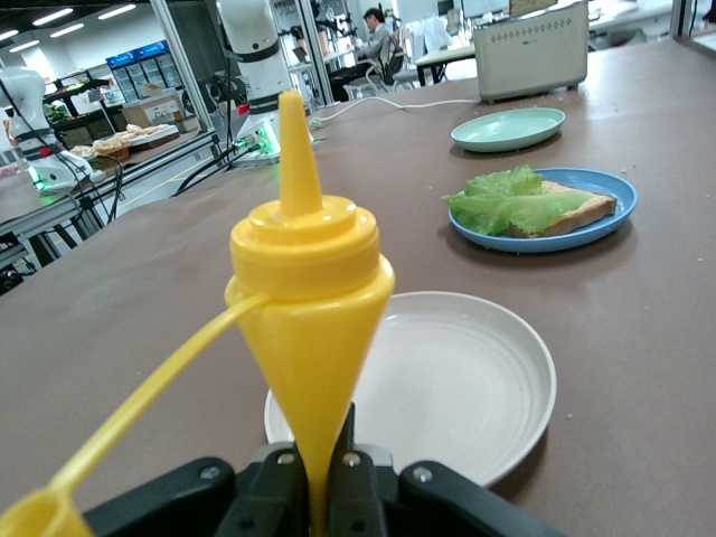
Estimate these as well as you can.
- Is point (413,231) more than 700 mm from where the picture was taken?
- no
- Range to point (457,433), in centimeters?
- about 26.9 cm
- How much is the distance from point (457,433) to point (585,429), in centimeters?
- about 7.7 cm
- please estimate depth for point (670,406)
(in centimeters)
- about 25.9 cm
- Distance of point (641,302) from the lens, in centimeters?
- about 34.3 cm
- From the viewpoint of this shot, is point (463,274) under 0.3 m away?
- no
